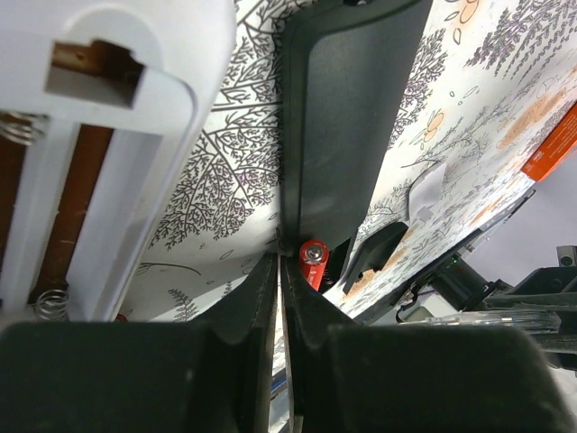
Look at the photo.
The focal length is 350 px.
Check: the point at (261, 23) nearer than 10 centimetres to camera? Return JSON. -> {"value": true}
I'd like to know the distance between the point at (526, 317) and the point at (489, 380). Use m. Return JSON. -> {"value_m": 0.179}
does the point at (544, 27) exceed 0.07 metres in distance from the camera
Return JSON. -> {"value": true}
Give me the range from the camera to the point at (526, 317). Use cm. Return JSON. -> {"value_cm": 17.2}
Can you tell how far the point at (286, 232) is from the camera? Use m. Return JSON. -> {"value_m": 0.129}
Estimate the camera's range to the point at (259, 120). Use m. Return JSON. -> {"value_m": 0.090}
